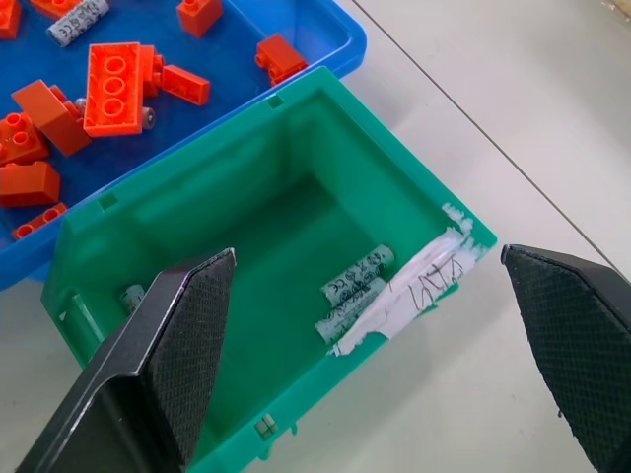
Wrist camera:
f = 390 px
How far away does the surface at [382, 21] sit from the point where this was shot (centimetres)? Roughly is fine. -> 31 centimetres, roughly.
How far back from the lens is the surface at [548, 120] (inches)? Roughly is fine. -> That's 12 inches.
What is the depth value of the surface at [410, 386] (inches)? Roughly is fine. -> 8 inches or so.
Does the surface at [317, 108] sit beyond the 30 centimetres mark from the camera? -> No
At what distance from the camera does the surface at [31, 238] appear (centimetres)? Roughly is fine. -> It's 17 centimetres away.
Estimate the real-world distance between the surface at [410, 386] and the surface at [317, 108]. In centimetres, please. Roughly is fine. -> 16 centimetres or so.
